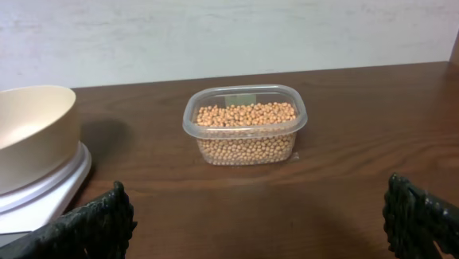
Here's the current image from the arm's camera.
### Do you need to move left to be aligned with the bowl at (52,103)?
Yes.

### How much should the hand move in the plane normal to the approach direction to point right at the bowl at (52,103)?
Left: 27.8 centimetres and down: 6.2 centimetres.

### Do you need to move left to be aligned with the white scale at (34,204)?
Yes.

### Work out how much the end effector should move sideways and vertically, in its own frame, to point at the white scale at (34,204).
Left: 24.0 centimetres and down: 13.5 centimetres.

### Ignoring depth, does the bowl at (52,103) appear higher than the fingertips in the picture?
Yes.

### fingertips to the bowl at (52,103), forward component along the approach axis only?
25.3 centimetres.

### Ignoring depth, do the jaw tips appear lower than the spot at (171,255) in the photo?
No.

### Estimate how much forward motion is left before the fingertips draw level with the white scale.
14.2 centimetres.

